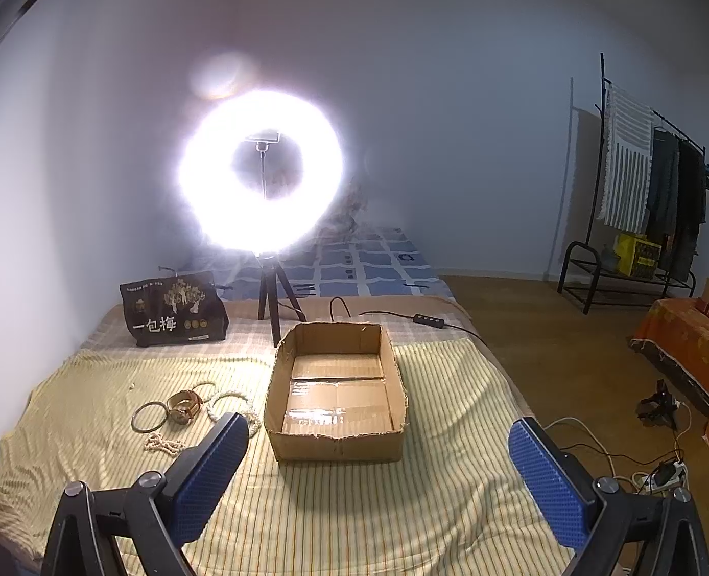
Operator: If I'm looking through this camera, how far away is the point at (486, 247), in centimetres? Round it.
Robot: Depth: 194 centimetres.
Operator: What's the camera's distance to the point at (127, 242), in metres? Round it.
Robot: Its depth is about 0.80 metres.
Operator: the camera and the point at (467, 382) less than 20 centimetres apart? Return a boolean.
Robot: False
